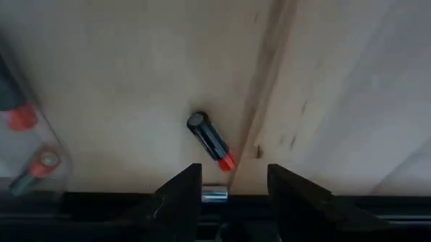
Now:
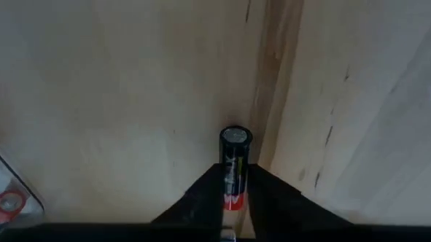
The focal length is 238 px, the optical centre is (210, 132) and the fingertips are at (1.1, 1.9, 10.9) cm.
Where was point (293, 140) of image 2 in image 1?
[278, 111]
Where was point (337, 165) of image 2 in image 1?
[307, 131]
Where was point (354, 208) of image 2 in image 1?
[316, 168]
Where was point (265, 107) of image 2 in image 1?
[260, 84]
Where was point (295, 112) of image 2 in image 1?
[282, 89]
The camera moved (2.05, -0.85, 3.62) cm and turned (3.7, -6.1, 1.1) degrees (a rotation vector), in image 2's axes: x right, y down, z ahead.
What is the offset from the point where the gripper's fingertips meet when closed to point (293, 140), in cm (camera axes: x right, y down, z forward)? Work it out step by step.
Match in image 1: (278, 111)
Lens distortion: small
Without the rotation = (278, 111) rotated by (-3.7, 6.1, -1.1) degrees = (306, 124)
Shift in y = 124 − 140 = -16 px
Pixels from centre = 124 − 132 = -8 px
Depth = (focal length × move down − pixels from centre × move ahead) ÷ shift = (238 × (-0.85) − (-8) × 3.62) ÷ (-16) = (-202.3 − (-28.96)) ÷ (-16) = -173.34 ÷ (-16) = 10.8 cm
Right of the camera = (x − centre x) × depth ÷ focal length = (293 − 210) × 10.8 ÷ 238 = 3.8 cm
Down from the camera = (y − centre y) × depth ÷ focal length = (140 − 132) × 10.8 ÷ 238 = 0.4 cm
From the fingertips = (right, down, depth) − fingertips = (3.8, 0.4, 10.8) − (1.1, 1.9, 10.9) = (2.7, -1.5, -0.1) cm
Would the fingertips close on that exact spot? maybe
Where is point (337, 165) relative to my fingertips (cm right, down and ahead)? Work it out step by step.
Match in image 1: (307, 131)
Lens distortion: small
Without the rotation = (307, 131) rotated by (-3.7, 6.1, -1.1) degrees = (338, 145)
Shift in y = 145 − 165 = -20 px
Pixels from centre = 145 − 132 = 13 px
Depth = (focal length × move down − pixels from centre × move ahead) ÷ shift = (238 × (-0.85) − 13 × 3.62) ÷ (-20) = (-202.3 − 47.06) ÷ (-20) = -249.36 ÷ (-20) = 12.5 cm
Right of the camera = (x − centre x) × depth ÷ focal length = (337 − 210) × 12.5 ÷ 238 = 6.7 cm
Down from the camera = (y − centre y) × depth ÷ focal length = (165 − 132) × 12.5 ÷ 238 = 1.7 cm
From the fingertips = (right, down, depth) − fingertips = (6.7, 1.7, 12.5) − (1.1, 1.9, 10.9) = (5.6, -0.2, 1.6) cm
Would the fingertips close on that exact spot? no
